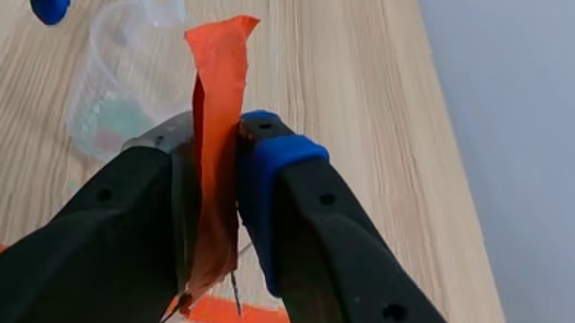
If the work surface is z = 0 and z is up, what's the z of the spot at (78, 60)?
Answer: approximately 0.0 centimetres
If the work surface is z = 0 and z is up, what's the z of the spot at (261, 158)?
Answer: approximately 26.1 centimetres
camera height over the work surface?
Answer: approximately 33.3 centimetres
